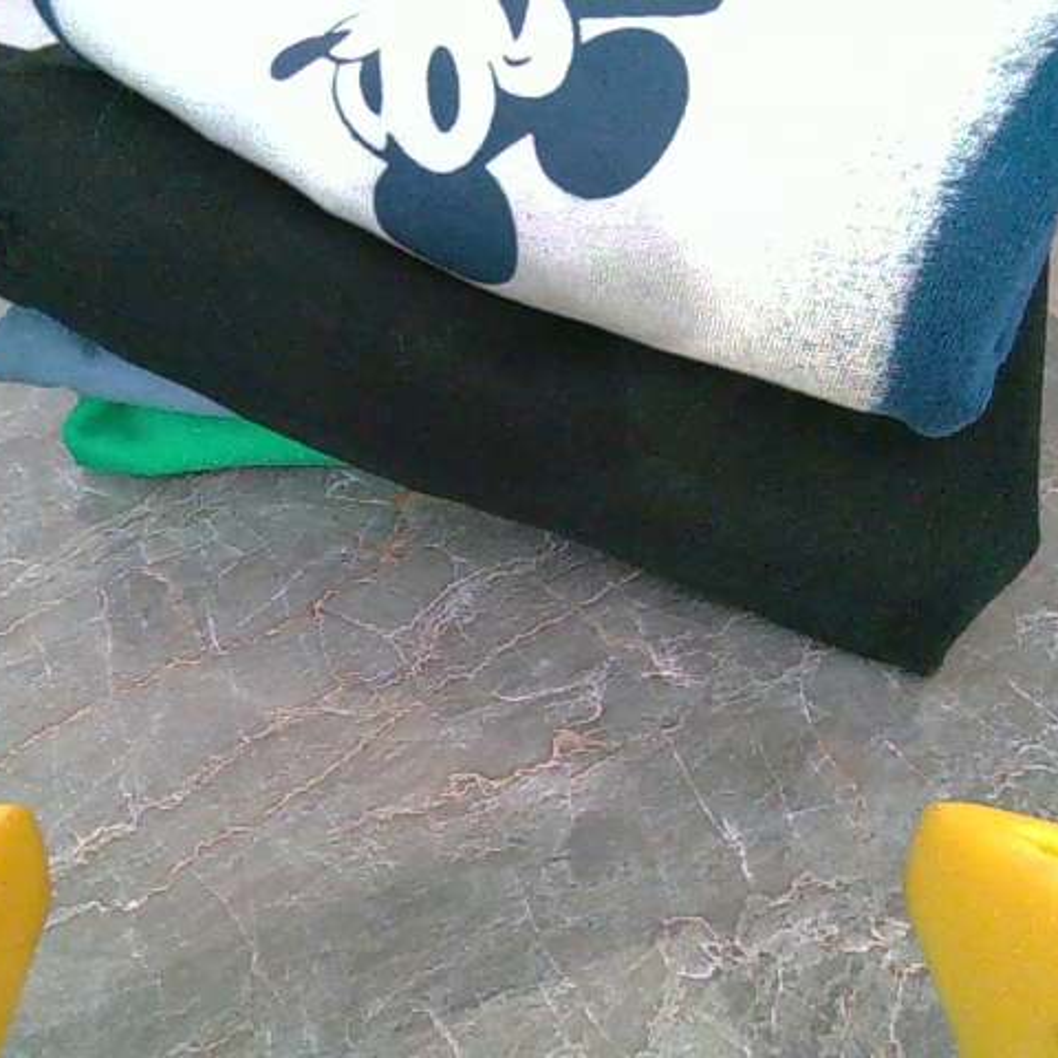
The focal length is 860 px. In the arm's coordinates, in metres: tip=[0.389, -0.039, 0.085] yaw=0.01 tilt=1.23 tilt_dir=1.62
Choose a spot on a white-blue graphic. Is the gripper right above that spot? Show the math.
White-blue graphic: pixel (686, 155)
Going straight down, the gripper lands at: (522, 1024)
Offset right in the picture ≈ 0.036 m
Offset up in the picture ≈ 0.093 m
Picture right, in the arm's axes = (cos(yaw), sin(yaw)) = (cos(0.01), sin(0.01)) = (1.000, 0.010)
Picture up, in the arm's axes = (-sin(yaw), cos(yaw)) = (-0.010, 1.000)
Move = offset right * picture right + offset up * picture up = 0.036 * (1.000, 0.010) + 0.093 * (-0.010, 1.000) = (0.035, 0.093) m
Goal = tip + move = (0.389, -0.039) + (0.035, 0.093) = (0.424, 0.054) m
Length of the move = sqrt(0.035^2 + 0.093^2) = 0.099 m
Lined up (within 0.02 m)? 0.099 >= 0.02, so no
